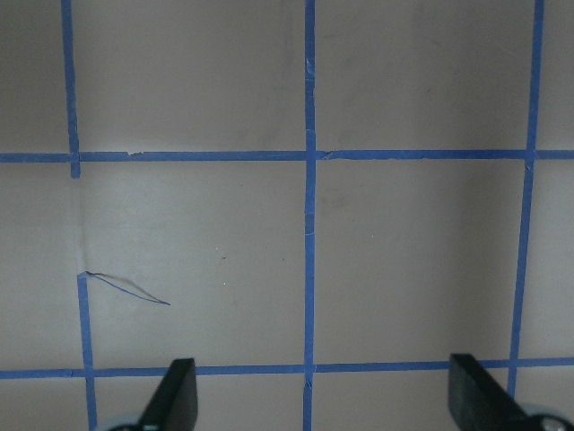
> How far into the scene is the surface at x=123, y=27, counting from the camera?
A: 16.4 inches
B: 55.8 inches
C: 30.3 inches
A
> What's the distance from my viewpoint to the surface at x=478, y=171?
A: 17.8 inches
B: 3.8 inches
C: 38.4 inches
D: 8.2 inches
A
> Tell me if the surface at x=109, y=97 is nearer to the camera than 40 inches.
A: Yes
B: No
A
> Camera-to-surface at x=36, y=118 range?
A: 6.6 inches
B: 10.5 inches
C: 16.8 inches
C
> How far into the scene is the surface at x=469, y=202, counting from the camera?
A: 18.0 inches
B: 8.8 inches
A
> How far from the camera would you say the surface at x=511, y=244 is?
A: 18.3 inches
B: 33.8 inches
A
> In the actual world, the surface at x=36, y=118 is how far from the surface at x=469, y=202?
A: 11.8 inches
B: 18.3 inches
B
> I want to know how far the surface at x=301, y=270 is from the camera.
A: 12.2 inches
B: 18.1 inches
B
